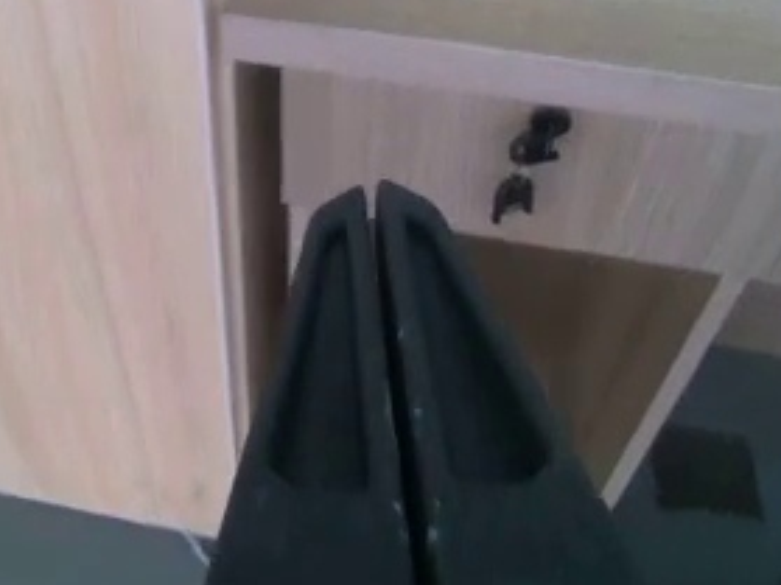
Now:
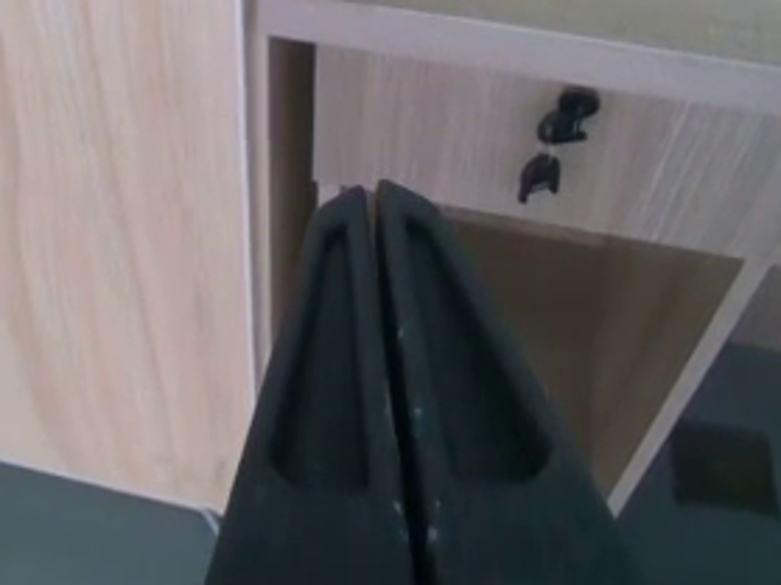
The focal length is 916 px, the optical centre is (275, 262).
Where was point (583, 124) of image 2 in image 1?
[556, 144]
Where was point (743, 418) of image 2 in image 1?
[725, 423]
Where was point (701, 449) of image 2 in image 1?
[683, 455]
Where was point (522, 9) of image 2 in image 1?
[490, 29]
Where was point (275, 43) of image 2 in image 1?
[240, 67]
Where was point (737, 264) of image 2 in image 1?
[714, 279]
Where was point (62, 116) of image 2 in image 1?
[25, 143]
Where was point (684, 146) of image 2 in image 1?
[657, 163]
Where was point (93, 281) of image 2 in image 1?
[63, 307]
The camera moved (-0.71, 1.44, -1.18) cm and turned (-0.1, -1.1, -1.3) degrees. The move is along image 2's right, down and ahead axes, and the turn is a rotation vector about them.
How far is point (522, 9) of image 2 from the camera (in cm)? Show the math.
Match in image 1: (490, 29)
Lens distortion: small
Corrected for the turn = (490, 29) rotated by (0.1, 1.1, 1.3) degrees = (514, 31)
Shift in y = 31 - 9 = 22 px
Pixels from centre = 31 - 262 = -231 px
Depth = (focal length · move down - pixels from centre · move ahead) / shift = (916 · 1.44 - (-231) · (-1.18)) / 22 = (1319.04 - 272.58) / 22 = 1046.46 / 22 = 47.6 cm
